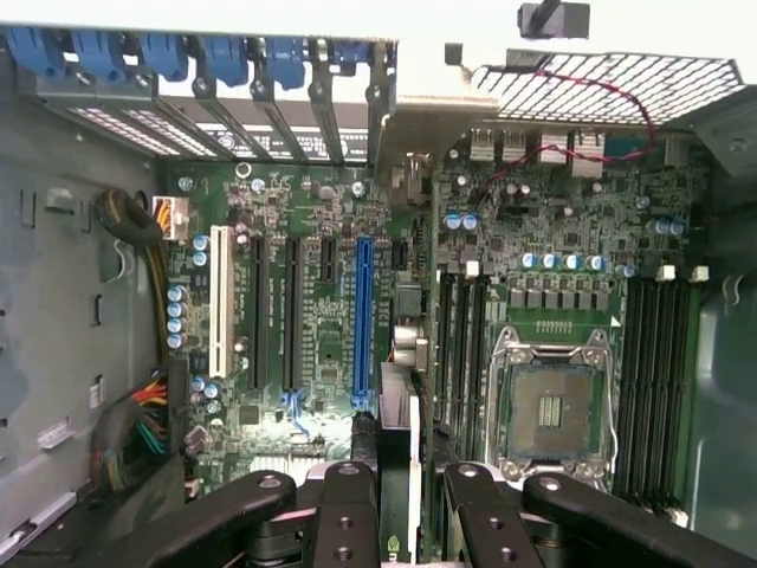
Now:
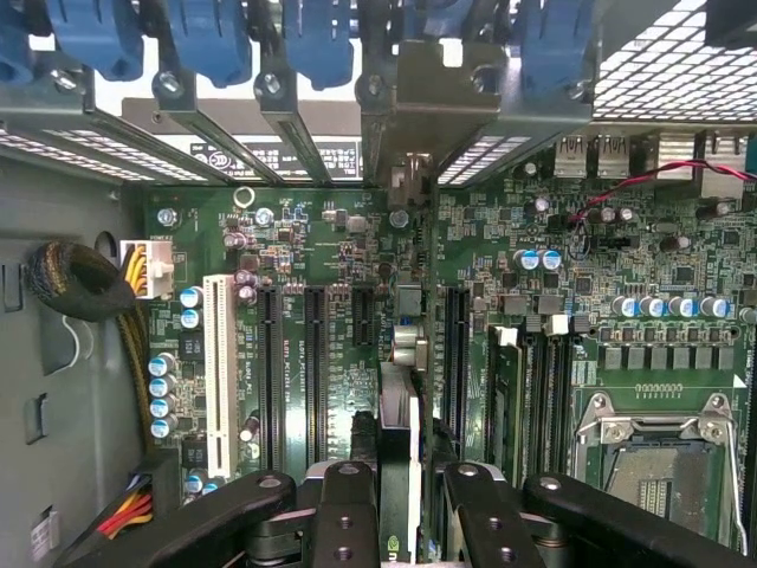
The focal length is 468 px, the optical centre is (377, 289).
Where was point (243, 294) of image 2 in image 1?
[240, 240]
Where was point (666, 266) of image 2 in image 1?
[559, 231]
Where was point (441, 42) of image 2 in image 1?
[356, 64]
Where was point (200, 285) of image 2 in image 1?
[208, 234]
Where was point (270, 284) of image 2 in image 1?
[260, 235]
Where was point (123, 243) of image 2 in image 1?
[154, 198]
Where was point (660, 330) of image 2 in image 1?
[555, 280]
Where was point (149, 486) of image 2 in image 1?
[166, 379]
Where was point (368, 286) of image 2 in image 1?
[333, 238]
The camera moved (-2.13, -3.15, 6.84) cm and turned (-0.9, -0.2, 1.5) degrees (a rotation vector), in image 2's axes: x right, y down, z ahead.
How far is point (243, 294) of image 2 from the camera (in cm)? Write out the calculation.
Match in image 1: (240, 240)
Lens distortion: small
Corrected for the turn = (240, 240) rotated by (0.9, 0.2, -1.5) degrees = (240, 236)
Parallax in y = 236 − 294 = -58 px
Pixels from centre = 236 − 289 = -53 px
Depth = (focal length × move down − pixels from centre × move ahead) / parallax = (468 × (-3.15) − (-53) × 6.84) / (-58) = (-1474.2 − (-362.52)) / (-58) = -1111.68 / (-58) = 19.2 cm
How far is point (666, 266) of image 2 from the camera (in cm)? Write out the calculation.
Match in image 1: (559, 231)
Lens distortion: small
Corrected for the turn = (559, 231) rotated by (0.9, 0.2, -1.5) degrees = (560, 219)
Parallax in x = 560 − 666 = -106 px
Pixels from centre = 560 − 377 = 183 px
Depth = (focal length × move right − pixels from centre × move ahead) / parallax = (468 × (-2.13) − 183 × 6.84) / (-106) = (-996.84 − 1251.72) / (-106) = -2248.56 / (-106) = 21.2 cm
